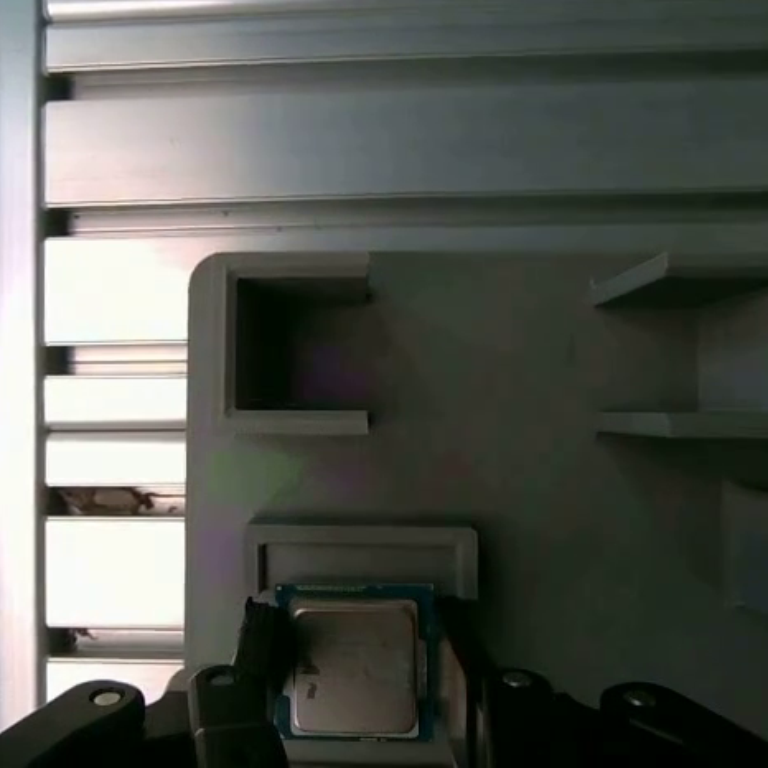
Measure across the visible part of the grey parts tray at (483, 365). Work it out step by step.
True size ≈ 14.0 cm
Edges: (188, 503), (719, 509)
Size in the image = √((719 − 188)² + (509 − 503)²) = 531 px
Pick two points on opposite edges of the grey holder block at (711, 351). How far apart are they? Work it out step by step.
True size ≈ 3.7 cm
Edges: (711, 257), (711, 437)
Size in the image = 437 − 257 = 180 px
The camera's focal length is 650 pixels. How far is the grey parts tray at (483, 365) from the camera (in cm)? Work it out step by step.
Depth = focal length × true size / size in the image = 650 × 14.0 / 531 = 17.1 cm
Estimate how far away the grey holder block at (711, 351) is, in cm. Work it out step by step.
Depth = focal length × true size / size in the image = 650 × 3.7 / 180 = 13.4 cm
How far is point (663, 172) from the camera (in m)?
0.178
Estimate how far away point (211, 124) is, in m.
0.184
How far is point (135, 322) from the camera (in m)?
0.184
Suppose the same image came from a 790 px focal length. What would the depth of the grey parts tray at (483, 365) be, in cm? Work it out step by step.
Depth = focal length × true size / size in the image = 790 × 14.0 / 531 = 20.8 cm
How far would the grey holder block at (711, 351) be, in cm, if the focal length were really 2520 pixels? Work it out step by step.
Depth = focal length × true size / size in the image = 2520 × 3.7 / 180 = 51.8 cm
